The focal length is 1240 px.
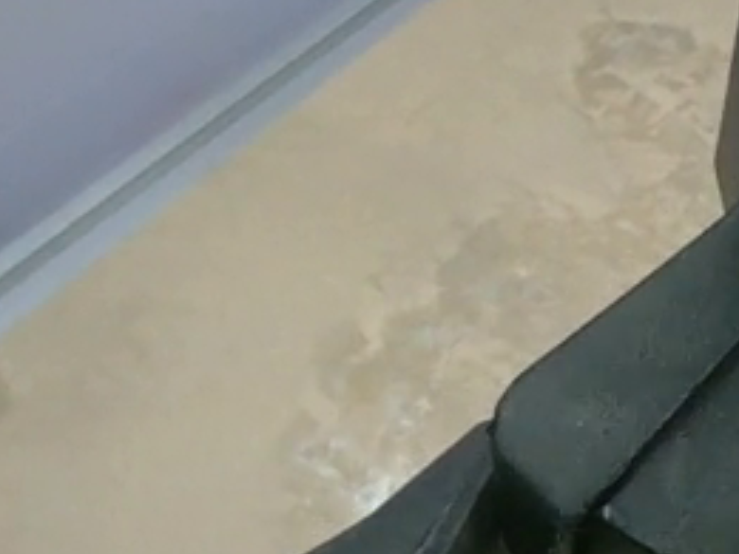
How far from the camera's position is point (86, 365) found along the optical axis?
1.622 feet

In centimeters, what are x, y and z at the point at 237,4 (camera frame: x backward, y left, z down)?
(-61.7, 5.7, -12.8)

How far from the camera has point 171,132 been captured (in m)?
0.590

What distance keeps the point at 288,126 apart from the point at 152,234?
7.7 cm

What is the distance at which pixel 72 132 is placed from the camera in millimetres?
584

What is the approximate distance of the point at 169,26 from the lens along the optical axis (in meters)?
0.594

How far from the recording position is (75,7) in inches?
21.64

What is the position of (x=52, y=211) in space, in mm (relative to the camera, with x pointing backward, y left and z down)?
(-598, 133, -28)

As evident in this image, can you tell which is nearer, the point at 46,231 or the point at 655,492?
the point at 655,492

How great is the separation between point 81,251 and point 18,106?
0.068 m

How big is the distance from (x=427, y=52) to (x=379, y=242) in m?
0.116

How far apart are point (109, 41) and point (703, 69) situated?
0.865ft

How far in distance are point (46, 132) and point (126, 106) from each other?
0.127ft

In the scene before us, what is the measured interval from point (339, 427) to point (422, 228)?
0.099 metres

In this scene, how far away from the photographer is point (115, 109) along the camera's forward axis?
0.593 m

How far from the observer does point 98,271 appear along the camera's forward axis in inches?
20.56

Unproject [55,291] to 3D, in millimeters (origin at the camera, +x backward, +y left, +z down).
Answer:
(-517, 114, 6)

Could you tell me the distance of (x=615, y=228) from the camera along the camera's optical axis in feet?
1.705

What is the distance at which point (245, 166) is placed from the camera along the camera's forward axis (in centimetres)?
55.1
